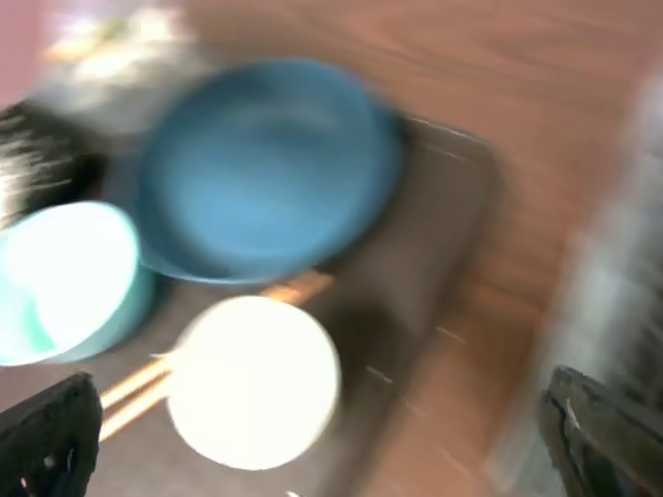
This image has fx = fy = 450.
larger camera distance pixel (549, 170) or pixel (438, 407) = pixel (549, 170)
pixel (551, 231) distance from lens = 31.2 cm
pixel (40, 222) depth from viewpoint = 32.9 cm
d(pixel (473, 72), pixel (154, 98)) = 29.8 cm
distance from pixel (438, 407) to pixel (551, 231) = 14.4 cm
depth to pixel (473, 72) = 39.2 cm
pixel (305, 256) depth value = 32.2 cm
